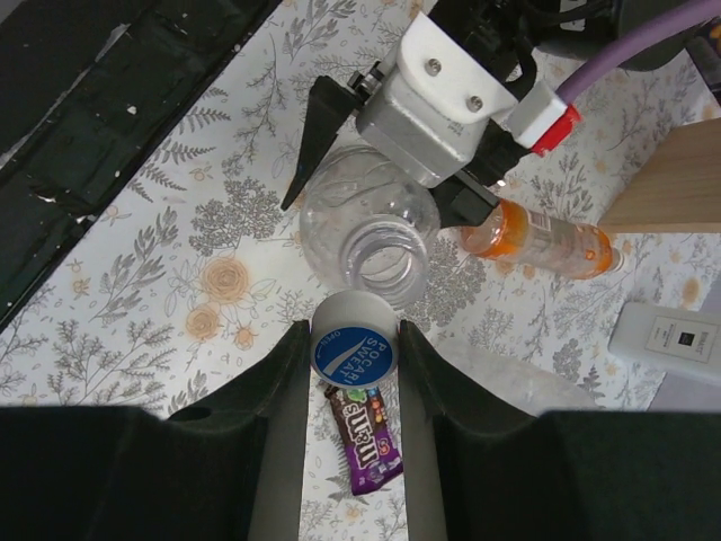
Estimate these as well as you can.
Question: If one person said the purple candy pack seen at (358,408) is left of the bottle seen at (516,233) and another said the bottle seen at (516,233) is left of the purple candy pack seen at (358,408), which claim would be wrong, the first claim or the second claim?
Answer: The second claim.

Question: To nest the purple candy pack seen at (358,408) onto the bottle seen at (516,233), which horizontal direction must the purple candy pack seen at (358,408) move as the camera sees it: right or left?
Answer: Right.

